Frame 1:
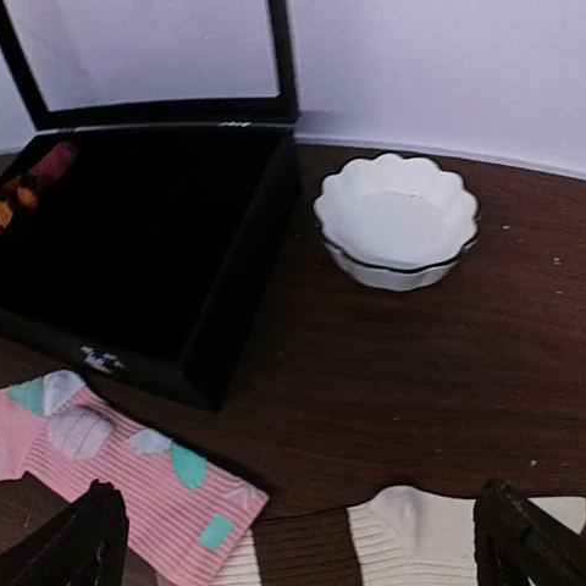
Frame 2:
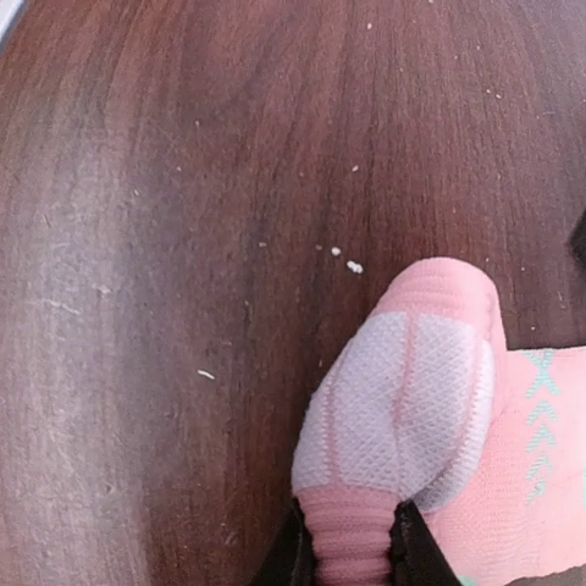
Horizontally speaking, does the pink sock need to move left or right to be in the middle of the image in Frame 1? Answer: Right.
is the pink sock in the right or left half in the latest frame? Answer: Right.
